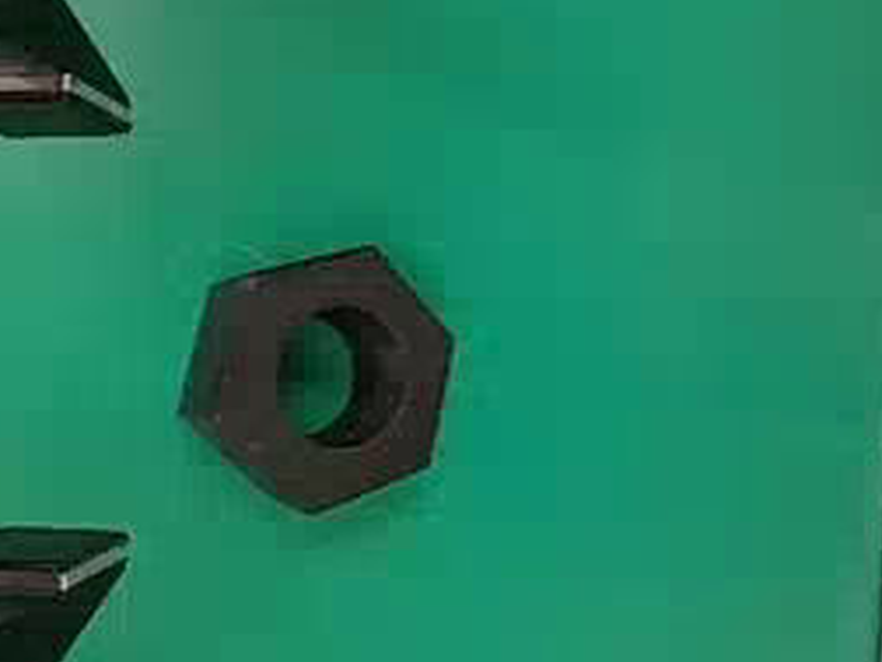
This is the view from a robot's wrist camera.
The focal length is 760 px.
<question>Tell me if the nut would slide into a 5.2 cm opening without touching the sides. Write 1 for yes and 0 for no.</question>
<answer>0</answer>
